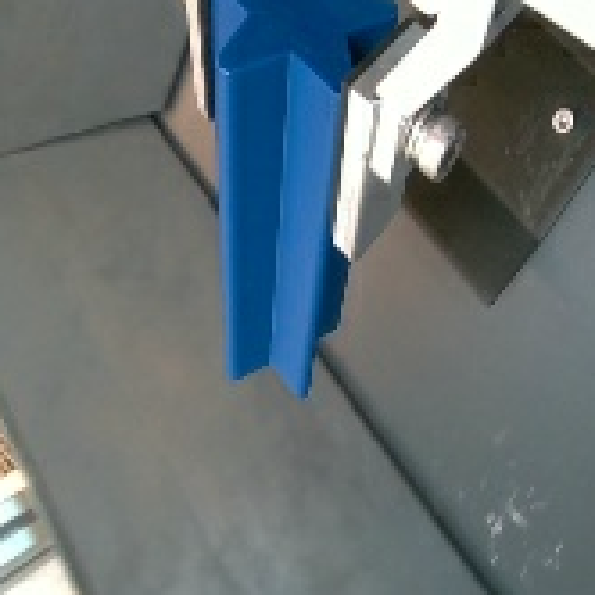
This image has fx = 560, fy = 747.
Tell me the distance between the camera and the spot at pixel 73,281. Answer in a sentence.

In this image, the depth of the spot at pixel 73,281 is roughly 44.2 cm.

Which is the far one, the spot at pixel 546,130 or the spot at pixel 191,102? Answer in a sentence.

Between the spot at pixel 191,102 and the spot at pixel 546,130, the one that lies farther from the camera is the spot at pixel 191,102.

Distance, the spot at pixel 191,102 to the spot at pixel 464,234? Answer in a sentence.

Going straight from the spot at pixel 191,102 to the spot at pixel 464,234 covers 24.6 cm.

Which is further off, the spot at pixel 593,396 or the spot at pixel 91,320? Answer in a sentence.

Checking the spot at pixel 593,396 against the spot at pixel 91,320, the farther from the camera turns out to be the spot at pixel 91,320.

